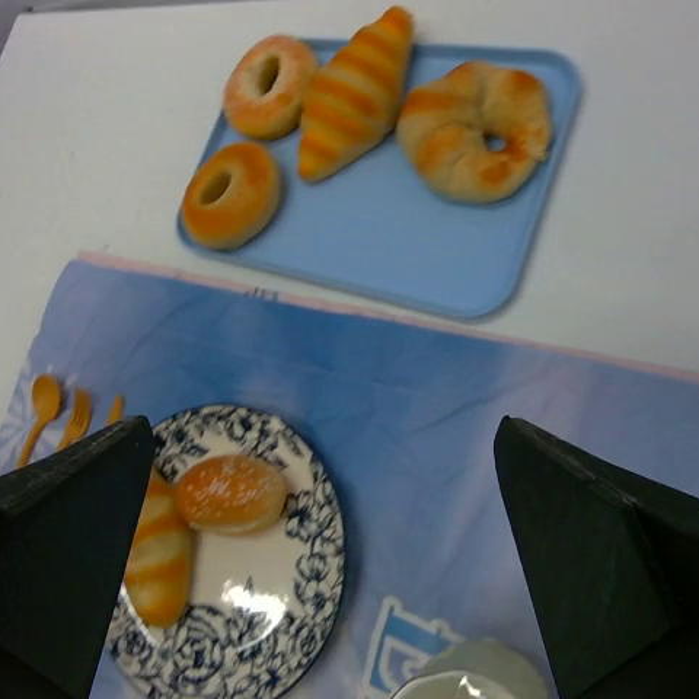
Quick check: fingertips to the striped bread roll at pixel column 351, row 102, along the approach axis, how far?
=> 35.4 cm
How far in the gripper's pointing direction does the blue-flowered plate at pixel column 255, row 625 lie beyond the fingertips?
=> 3.3 cm
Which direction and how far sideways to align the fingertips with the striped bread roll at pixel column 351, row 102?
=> 2.2 cm right
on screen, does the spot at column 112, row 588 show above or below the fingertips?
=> below
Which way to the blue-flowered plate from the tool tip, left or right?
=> left
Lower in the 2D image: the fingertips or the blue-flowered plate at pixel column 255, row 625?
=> the blue-flowered plate at pixel column 255, row 625
